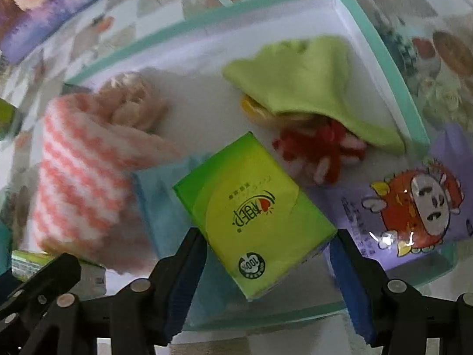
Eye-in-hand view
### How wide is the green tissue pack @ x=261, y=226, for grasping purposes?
6.0 centimeters

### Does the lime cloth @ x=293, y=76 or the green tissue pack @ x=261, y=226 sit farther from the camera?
The lime cloth

